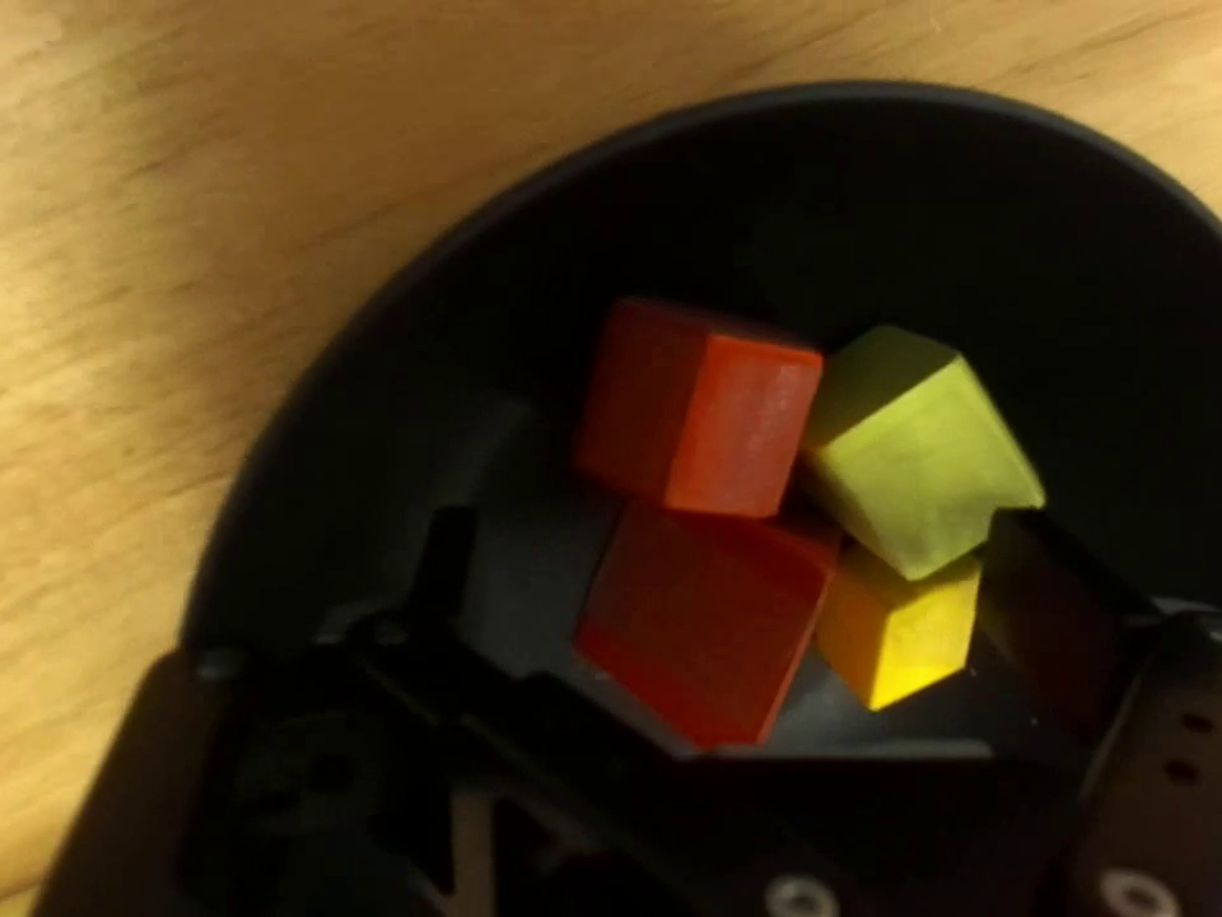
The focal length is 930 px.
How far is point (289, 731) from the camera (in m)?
0.109
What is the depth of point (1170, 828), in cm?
7.6
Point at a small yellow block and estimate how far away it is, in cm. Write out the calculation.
Pixel: (895, 622)
Opposite edges: (887, 705), (900, 577)
Apparent span = √((900 − 887)² + (705 − 577)²) = 129 px
Actual span ≈ 2.4 cm
Distance from the camera = focal length × actual span / apparent span = 930 × 2.4 / 129 = 17.3 cm
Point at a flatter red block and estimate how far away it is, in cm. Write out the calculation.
Pixel: (708, 583)
Opposite edges: (595, 577), (804, 647)
Apparent span = √((804 − 595)² + (647 − 577)²) = 220 px
Actual span ≈ 4.0 cm
Distance from the camera = focal length × actual span / apparent span = 930 × 4.0 / 220 = 16.9 cm
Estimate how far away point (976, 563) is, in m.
0.166
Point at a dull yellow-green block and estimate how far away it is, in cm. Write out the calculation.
Pixel: (918, 466)
Opposite edges: (840, 351), (967, 553)
Apparent span = √((967 − 840)² + (553 − 351)²) = 239 px
Actual span ≈ 4.1 cm
Distance from the camera = focal length × actual span / apparent span = 930 × 4.1 / 239 = 16.0 cm
